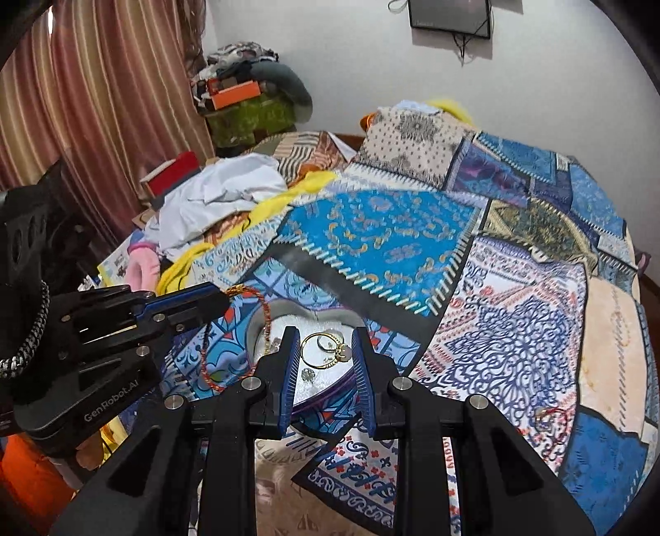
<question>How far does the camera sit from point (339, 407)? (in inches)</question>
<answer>7.1 in</answer>
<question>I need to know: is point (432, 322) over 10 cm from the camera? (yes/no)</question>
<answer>yes</answer>
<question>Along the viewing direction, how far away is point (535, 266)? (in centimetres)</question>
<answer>22.6 cm</answer>
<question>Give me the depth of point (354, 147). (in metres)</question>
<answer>0.914 m</answer>
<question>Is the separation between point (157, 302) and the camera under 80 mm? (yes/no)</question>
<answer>no</answer>
